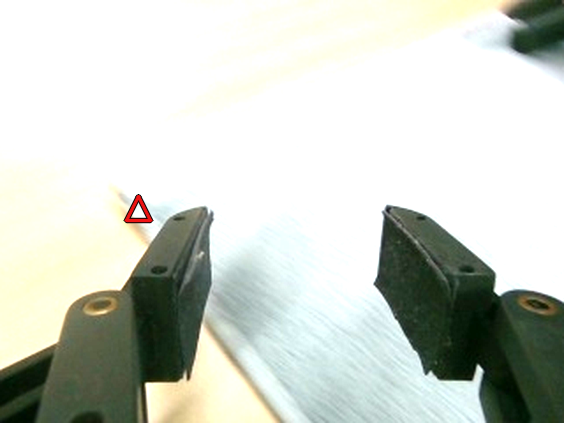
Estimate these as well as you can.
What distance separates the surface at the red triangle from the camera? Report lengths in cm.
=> Maybe 15.3 cm.
